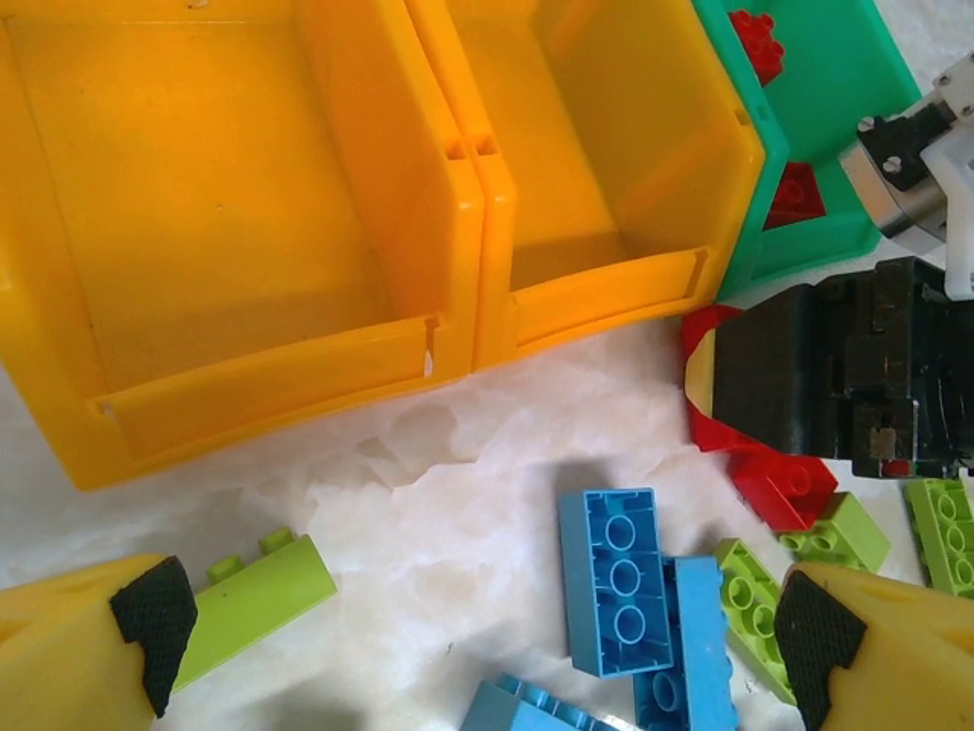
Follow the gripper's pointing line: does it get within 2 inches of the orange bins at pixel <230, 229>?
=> no
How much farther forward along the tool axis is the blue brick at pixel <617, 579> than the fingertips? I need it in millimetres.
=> 99 millimetres along the approach axis.
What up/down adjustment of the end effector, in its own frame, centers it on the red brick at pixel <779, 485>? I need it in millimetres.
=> The gripper should go 87 millimetres down.
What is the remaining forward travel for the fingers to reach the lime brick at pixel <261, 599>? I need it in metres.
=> Roughly 0.050 metres.
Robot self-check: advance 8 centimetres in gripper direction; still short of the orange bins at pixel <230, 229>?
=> yes
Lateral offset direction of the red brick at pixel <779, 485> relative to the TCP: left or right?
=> Right, judging by the image.
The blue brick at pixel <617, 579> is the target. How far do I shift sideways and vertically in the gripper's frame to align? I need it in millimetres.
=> Go 51 millimetres right and 97 millimetres down.
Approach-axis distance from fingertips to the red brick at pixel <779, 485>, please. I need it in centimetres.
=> 14.3 centimetres.
